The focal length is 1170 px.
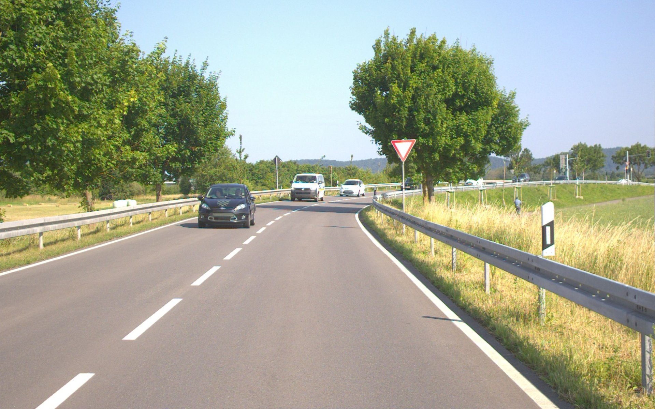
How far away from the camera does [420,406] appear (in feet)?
26.0

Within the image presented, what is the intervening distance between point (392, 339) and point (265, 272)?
8.11 metres

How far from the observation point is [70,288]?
53.9ft

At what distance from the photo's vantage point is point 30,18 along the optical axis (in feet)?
103

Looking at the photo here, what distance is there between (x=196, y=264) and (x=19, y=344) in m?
10.4

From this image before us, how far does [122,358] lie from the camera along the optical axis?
9.98 meters

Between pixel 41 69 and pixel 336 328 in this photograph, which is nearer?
pixel 336 328

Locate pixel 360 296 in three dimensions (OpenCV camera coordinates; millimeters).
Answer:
(465, 1272, 15499)

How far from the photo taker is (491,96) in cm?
5700

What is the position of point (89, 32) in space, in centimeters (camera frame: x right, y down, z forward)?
(-662, -469, 3288)

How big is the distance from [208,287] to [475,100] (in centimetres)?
4215

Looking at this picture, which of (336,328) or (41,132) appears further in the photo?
(41,132)

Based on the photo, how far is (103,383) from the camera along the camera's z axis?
8.75 meters

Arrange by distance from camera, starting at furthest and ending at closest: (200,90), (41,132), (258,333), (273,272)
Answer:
(200,90), (41,132), (273,272), (258,333)

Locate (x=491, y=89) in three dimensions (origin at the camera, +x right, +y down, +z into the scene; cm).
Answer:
(807, -538, 5685)

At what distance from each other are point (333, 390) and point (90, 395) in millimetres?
1741

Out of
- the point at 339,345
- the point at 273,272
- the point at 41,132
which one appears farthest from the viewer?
the point at 41,132

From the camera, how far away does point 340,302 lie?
14717mm

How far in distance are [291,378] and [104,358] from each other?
1896 millimetres

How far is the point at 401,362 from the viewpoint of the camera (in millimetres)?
9883

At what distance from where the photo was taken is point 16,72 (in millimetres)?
30239

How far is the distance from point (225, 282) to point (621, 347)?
763cm

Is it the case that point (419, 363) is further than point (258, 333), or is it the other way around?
point (258, 333)
